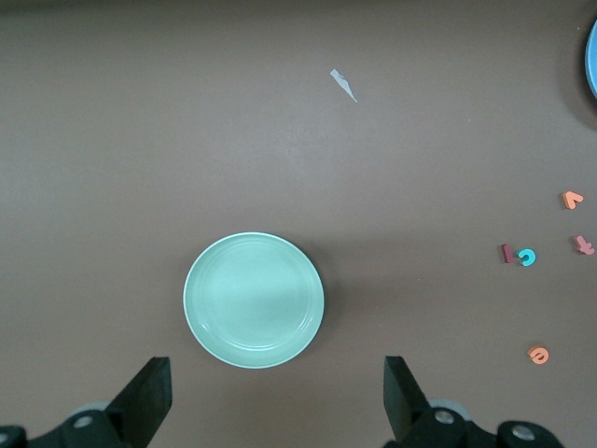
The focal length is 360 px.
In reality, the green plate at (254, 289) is 196 mm wide.
